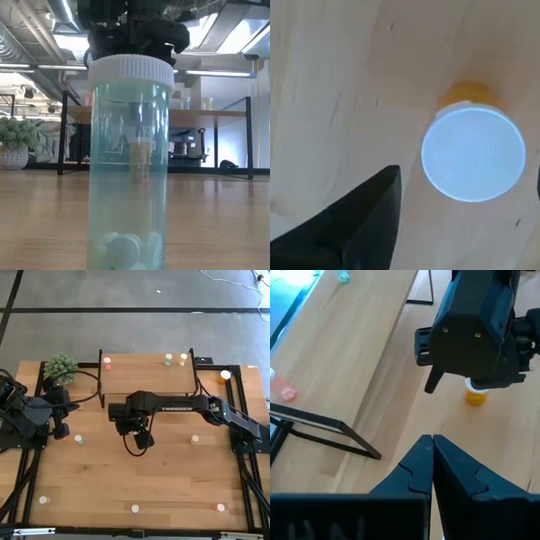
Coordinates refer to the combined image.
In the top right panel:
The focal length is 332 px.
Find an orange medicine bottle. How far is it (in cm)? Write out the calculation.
Pixel: (473, 153)
Edge pixels: (431, 123), (524, 170)
Size in pixels = √((524 - 431)² + (170 - 123)²) = 104 px
Real size ≈ 4.5 cm
Distance = focal length · real size / size in pixels = 332 · 4.5 / 104 = 14.4 cm
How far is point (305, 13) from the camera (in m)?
0.191
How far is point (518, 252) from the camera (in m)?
0.235
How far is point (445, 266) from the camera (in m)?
0.242
